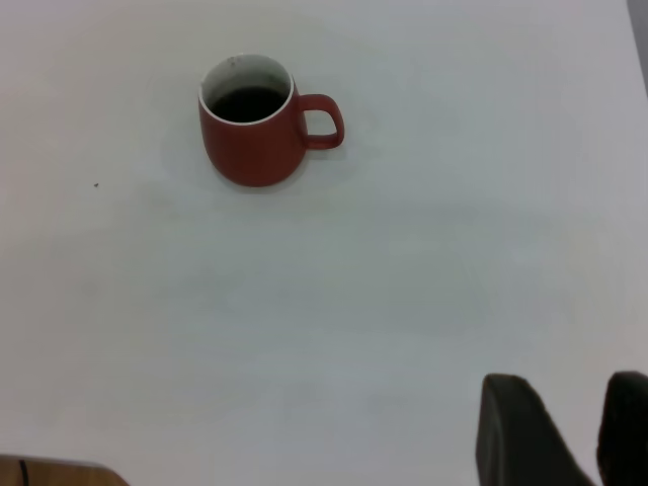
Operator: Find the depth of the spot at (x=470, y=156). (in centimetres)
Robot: About 59.6 centimetres.
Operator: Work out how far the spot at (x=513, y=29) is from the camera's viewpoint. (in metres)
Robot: It's roughly 0.682 metres from the lens.
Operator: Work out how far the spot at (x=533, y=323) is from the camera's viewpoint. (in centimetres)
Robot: Approximately 51.1 centimetres.
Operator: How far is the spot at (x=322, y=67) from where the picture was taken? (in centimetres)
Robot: Roughly 65.6 centimetres from the viewpoint.
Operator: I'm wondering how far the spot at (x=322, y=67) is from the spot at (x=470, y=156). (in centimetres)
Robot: They're about 18.6 centimetres apart.
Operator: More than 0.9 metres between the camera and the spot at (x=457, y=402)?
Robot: no
